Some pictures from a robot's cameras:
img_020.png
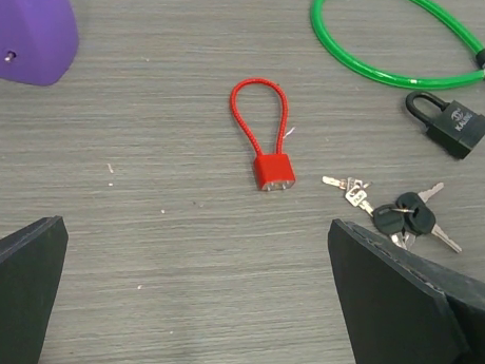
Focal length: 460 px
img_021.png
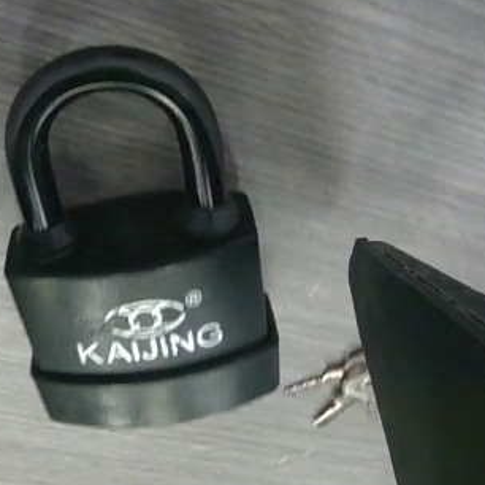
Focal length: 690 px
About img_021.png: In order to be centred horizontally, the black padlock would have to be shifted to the right.
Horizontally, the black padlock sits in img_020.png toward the right.
